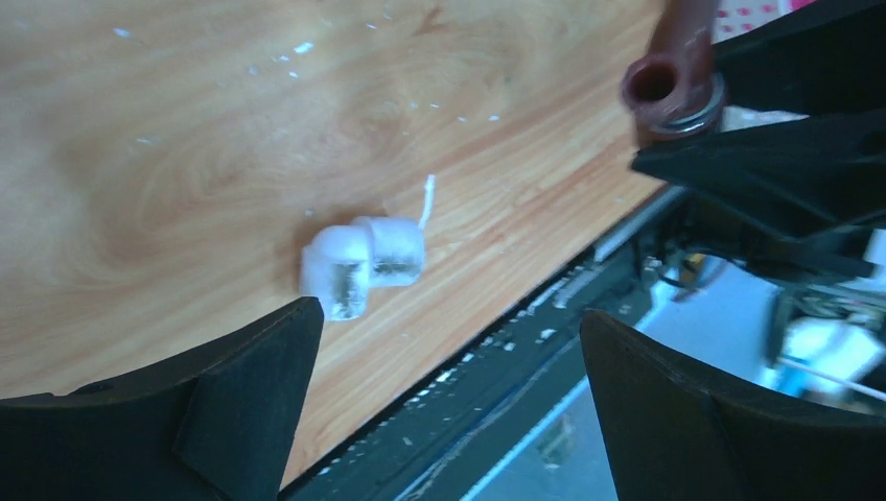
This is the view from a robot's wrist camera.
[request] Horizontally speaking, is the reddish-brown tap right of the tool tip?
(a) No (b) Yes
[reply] b
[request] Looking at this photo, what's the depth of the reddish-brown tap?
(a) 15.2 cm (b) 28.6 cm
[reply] a
